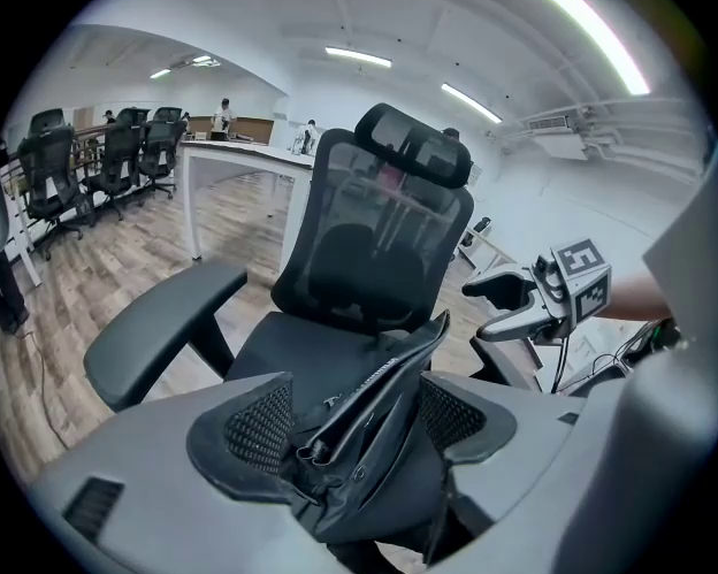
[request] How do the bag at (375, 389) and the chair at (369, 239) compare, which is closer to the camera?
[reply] The bag.
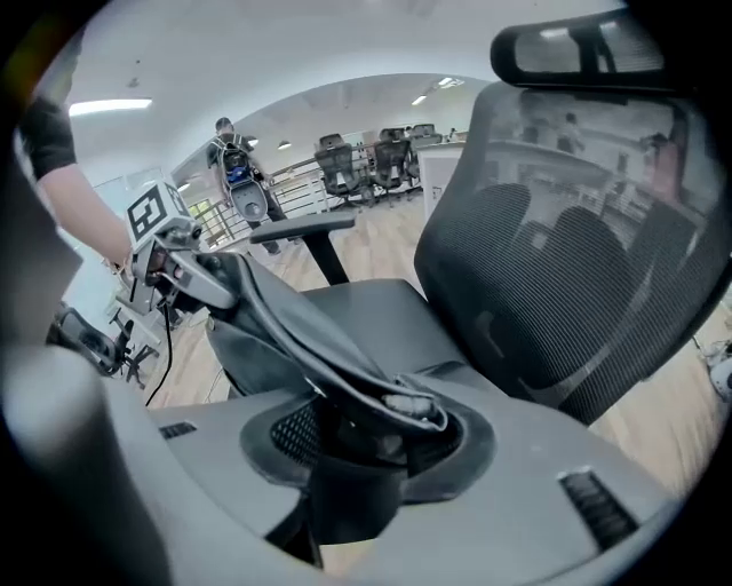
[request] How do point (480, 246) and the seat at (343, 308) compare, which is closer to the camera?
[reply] Point (480, 246).
